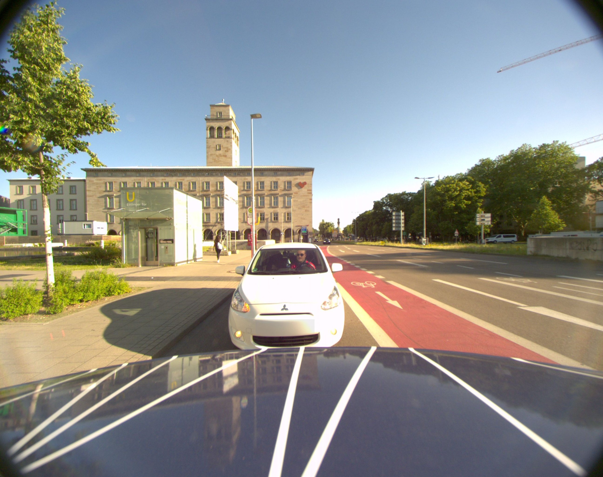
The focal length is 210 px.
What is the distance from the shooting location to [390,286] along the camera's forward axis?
7.12 meters

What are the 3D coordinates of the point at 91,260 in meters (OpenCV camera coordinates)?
(-13.22, 1.23, 13.23)

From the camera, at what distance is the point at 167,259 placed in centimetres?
1134

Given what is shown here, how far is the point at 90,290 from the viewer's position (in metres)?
4.95

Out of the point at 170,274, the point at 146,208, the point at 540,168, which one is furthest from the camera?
the point at 540,168

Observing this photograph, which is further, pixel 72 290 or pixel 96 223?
pixel 96 223

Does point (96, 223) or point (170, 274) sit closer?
point (170, 274)

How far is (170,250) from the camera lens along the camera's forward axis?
1132 cm

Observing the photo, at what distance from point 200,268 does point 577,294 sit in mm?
13972

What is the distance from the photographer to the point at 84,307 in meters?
4.82

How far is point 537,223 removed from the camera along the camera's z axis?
88.1 feet

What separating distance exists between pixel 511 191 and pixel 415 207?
68.5 ft

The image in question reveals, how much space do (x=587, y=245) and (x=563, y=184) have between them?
66.4 meters

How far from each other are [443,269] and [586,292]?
445cm

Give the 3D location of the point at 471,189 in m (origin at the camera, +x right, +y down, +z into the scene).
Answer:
(40.93, -12.30, 51.28)

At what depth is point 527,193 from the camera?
49.8 meters

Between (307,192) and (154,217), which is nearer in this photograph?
(154,217)

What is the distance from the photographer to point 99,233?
4537 centimetres

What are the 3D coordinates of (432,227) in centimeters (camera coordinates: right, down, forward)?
(3628, -369, 5921)

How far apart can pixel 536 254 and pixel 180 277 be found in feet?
61.4

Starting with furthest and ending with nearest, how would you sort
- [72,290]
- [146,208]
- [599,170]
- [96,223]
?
[599,170] > [96,223] > [146,208] > [72,290]

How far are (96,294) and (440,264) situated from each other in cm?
1417

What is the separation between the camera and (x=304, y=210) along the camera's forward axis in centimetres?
5604
